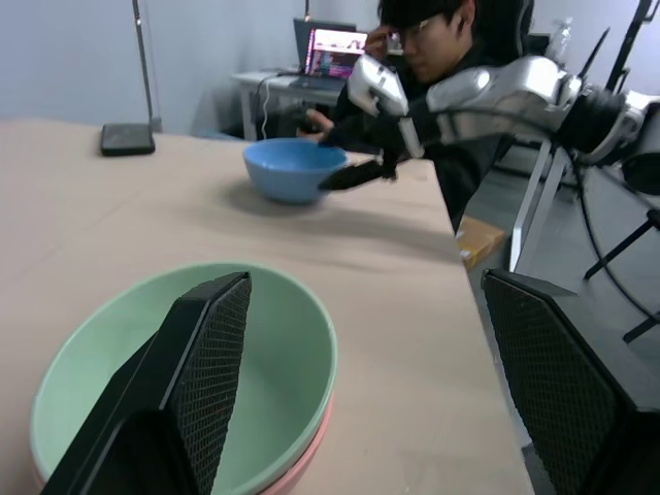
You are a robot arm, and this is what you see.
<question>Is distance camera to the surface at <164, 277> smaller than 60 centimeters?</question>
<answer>yes</answer>
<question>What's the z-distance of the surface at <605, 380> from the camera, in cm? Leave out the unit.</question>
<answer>6.0</answer>
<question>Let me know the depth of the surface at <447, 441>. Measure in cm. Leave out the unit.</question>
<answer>24.5</answer>
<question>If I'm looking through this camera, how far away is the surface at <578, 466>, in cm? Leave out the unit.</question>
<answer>6.5</answer>
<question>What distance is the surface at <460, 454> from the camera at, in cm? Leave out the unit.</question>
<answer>23.8</answer>
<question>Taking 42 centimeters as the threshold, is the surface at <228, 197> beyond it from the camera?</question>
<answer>yes</answer>
